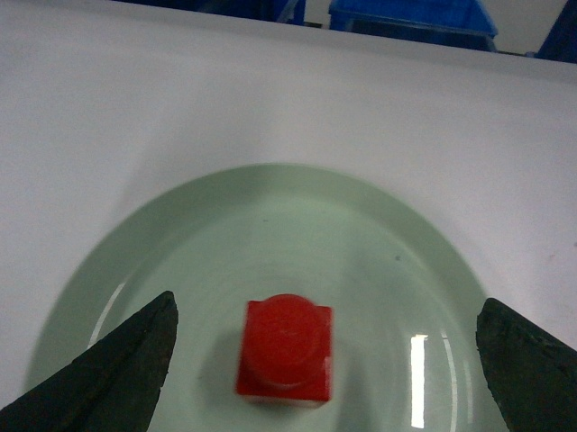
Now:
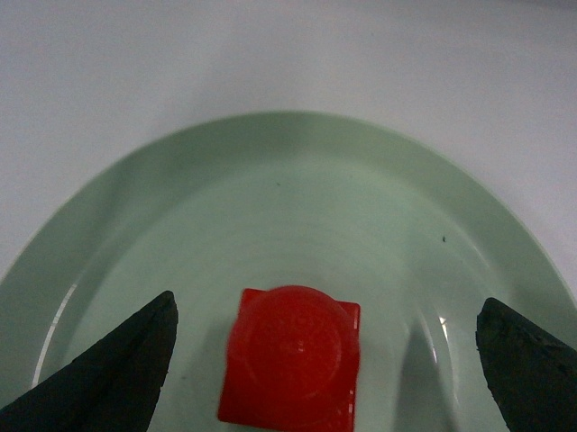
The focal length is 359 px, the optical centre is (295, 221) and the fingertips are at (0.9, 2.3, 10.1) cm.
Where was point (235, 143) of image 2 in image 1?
[227, 190]
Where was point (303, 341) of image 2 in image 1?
[292, 329]
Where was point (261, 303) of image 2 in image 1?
[264, 309]
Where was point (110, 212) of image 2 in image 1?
[130, 251]
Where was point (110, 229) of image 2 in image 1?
[131, 264]
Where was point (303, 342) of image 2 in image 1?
[292, 329]
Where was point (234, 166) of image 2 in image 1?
[227, 207]
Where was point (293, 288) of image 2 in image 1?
[283, 295]
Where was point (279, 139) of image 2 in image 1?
[261, 185]
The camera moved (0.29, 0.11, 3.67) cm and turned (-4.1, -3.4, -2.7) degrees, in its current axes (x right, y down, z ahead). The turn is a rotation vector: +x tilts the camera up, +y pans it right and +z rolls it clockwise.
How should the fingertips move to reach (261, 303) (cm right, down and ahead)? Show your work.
In image 1: (264, 309)
Lens distortion: small
Without the rotation = (264, 309) rotated by (4.1, 3.4, 2.7) degrees = (282, 281)
Disparity in y = 281 - 303 = -22 px
Pixels from centre = 281 - 221 = 60 px
Depth = (focal length * move down - pixels from centre * move ahead) / disparity = (359 * 0.11 - 60 * 3.67) / (-22) = (39.49 - 220.2) / (-22) = -180.71 / (-22) = 8.2 cm
Right of the camera = (x - centre x) * depth / focal length = (261 - 295) * 8.2 / 359 = -0.8 cm
Down from the camera = (y - centre y) * depth / focal length = (303 - 221) * 8.2 / 359 = 1.9 cm
Offset = (right, down, depth) - fingertips = (-0.8, 1.9, 8.2) - (0.9, 2.3, 10.1) = (-1.7, -0.4, -1.9) cm
Would closing now pinch that exact spot? maybe
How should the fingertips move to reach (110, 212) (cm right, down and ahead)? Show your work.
In image 1: (130, 251)
Lens distortion: small
Without the rotation = (130, 251) rotated by (4.1, 3.4, 2.7) degrees = (155, 218)
Disparity in x = 155 - 110 = 45 px
Pixels from centre = 155 - 295 = -140 px
Depth = (focal length * move right - pixels from centre * move ahead) / disparity = (359 * 0.29 - (-140) * 3.67) / 45 = (104.11 - (-513.8)) / 45 = 617.91 / 45 = 13.7 cm
Right of the camera = (x - centre x) * depth / focal length = (110 - 295) * 13.7 / 359 = -7.1 cm
Down from the camera = (y - centre y) * depth / focal length = (212 - 221) * 13.7 / 359 = -0.3 cm
Offset = (right, down, depth) - fingertips = (-7.1, -0.3, 13.7) - (0.9, 2.3, 10.1) = (-8.0, -2.6, 3.6) cm
Would closing now pinch that exact spot? no
